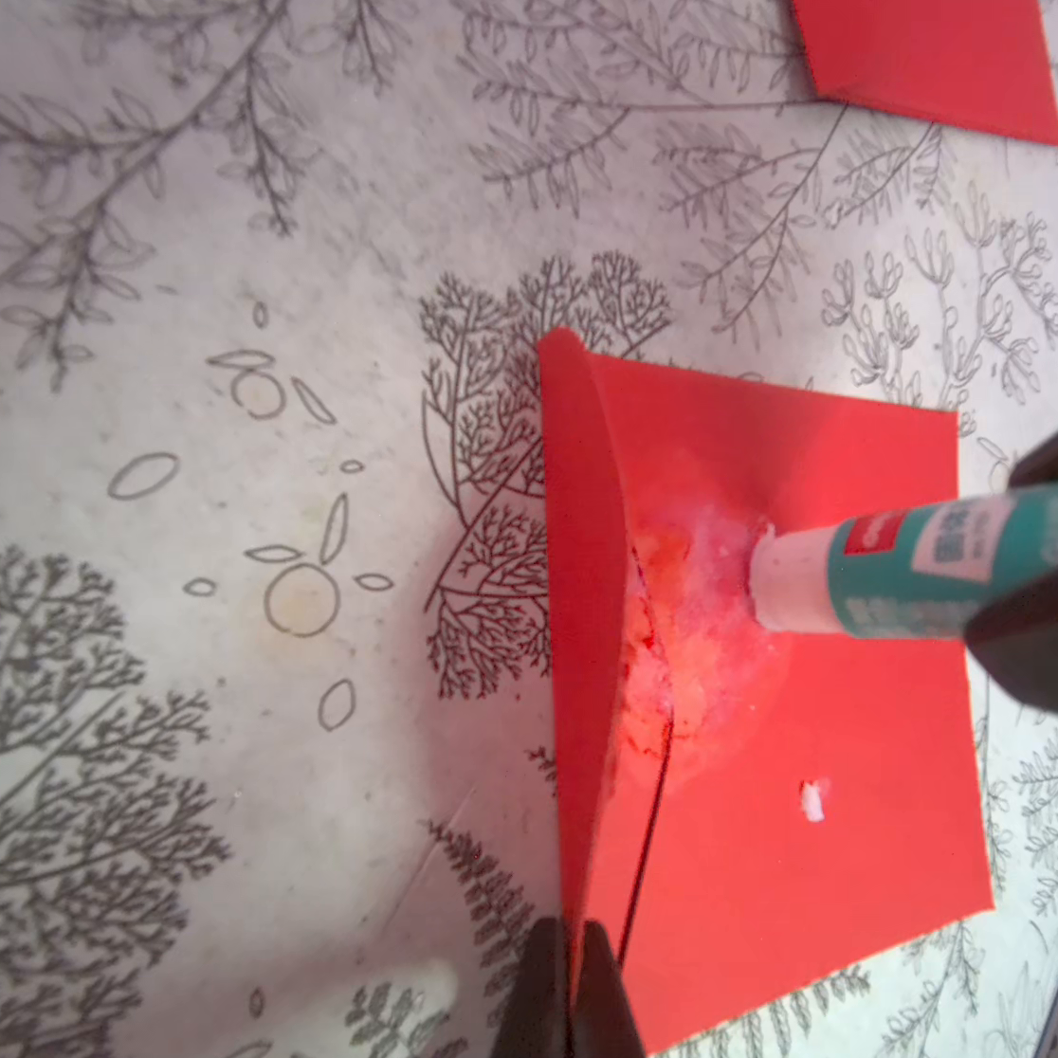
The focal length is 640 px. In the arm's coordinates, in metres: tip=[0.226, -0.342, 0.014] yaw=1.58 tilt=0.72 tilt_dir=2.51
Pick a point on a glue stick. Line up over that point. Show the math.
Glue stick: at (895, 574)
Where the gripper would land: (570, 928)
Error right in the picture ≈ 0.033 m
Error up in the picture ≈ 0.051 m
Picture right, in the arm's axes = (cos(yaw), sin(yaw)) = (cos(1.58), sin(1.58)) = (-0.009, 1.000)
Picture up, in the arm's axes = (-sin(yaw), cos(yaw)) = (-1.000, -0.009)
Move = error right × picture right + error up × picture up = 0.033 × (-0.009, 1.000) + 0.051 × (-1.000, -0.009) = (-0.051, 0.033) m
New position = tip + move = (0.226, -0.342) + (-0.051, 0.033) = (0.175, -0.309) m
Distance to move = √((-0.051)² + 0.033²) = 0.061 m
Lined up before the move (within 0.02 m)? 0.061 ≥ 0.02, so no
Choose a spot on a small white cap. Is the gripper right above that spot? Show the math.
Small white cap: at (788, 577)
Where the gripper would land: (570, 928)
Error right in the picture ≈ 0.032 m
Error up in the picture ≈ 0.052 m
Picture right, in the arm's axes = (cos(yaw), sin(yaw)) = (cos(1.58), sin(1.58)) = (-0.009, 1.000)
Picture up, in the arm's axes = (-sin(yaw), cos(yaw)) = (-1.000, -0.009)
Move = error right × picture right + error up × picture up = 0.032 × (-0.009, 1.000) + 0.052 × (-1.000, -0.009) = (-0.052, 0.032) m
New position = tip + move = (0.226, -0.342) + (-0.052, 0.032) = (0.174, -0.310) m
Distance to move = √((-0.052)² + 0.032²) = 0.061 m
Lined up (within 0.02 m)? 0.061 ≥ 0.02, so no
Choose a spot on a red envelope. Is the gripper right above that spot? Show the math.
Red envelope: at (712, 716)
Where the gripper would land: (570, 928)
Error right in the picture ≈ 0.024 m
Error up in the picture ≈ 0.030 m
Picture right, in the arm's axes = (cos(yaw), sin(yaw)) = (cos(1.58), sin(1.58)) = (-0.009, 1.000)
Picture up, in the arm's axes = (-sin(yaw), cos(yaw)) = (-1.000, -0.009)
Move = error right × picture right + error up × picture up = 0.024 × (-0.009, 1.000) + 0.030 × (-1.000, -0.009) = (-0.030, 0.024) m
New position = tip + move = (0.226, -0.342) + (-0.030, 0.024) = (0.196, -0.318) m
Distance to move = √((-0.030)² + 0.024²) = 0.038 m
Lined up (within 0.02 m)? 0.038 ≥ 0.02, so no
